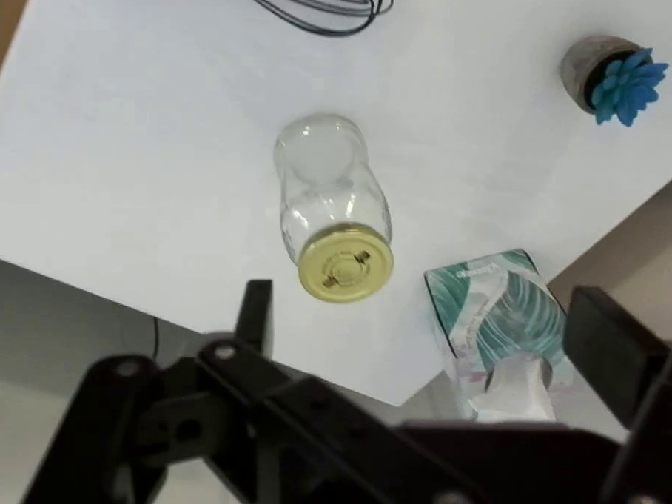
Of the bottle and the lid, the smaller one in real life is the lid.
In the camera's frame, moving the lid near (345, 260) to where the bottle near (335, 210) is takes 0.6 centimetres left, 3.5 centimetres up and 1.1 centimetres forward.
